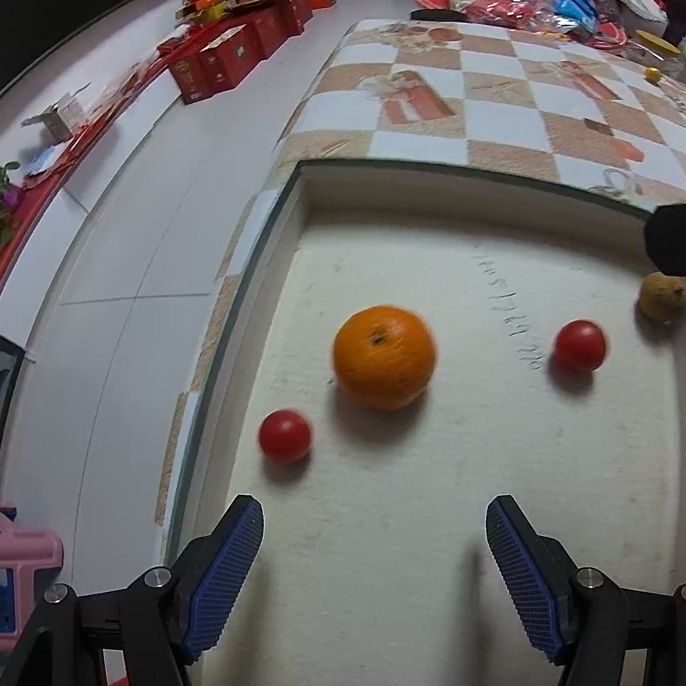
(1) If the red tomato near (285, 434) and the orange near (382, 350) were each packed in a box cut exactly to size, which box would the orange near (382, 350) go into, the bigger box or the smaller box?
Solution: The bigger box.
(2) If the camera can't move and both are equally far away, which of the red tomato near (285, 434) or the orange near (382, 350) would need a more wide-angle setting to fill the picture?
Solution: The orange.
